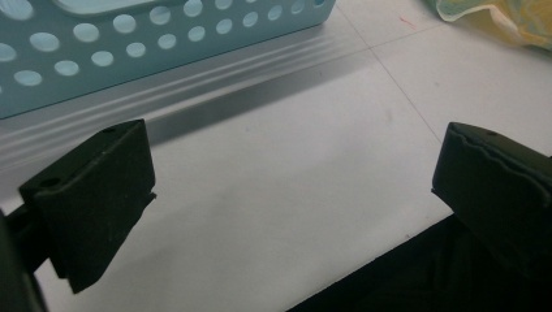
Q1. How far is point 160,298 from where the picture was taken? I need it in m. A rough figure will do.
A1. I'd estimate 0.11 m.

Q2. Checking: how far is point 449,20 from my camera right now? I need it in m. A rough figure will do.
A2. Somewhere near 0.20 m.

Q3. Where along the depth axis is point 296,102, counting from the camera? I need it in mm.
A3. Point 296,102 sits about 159 mm away.

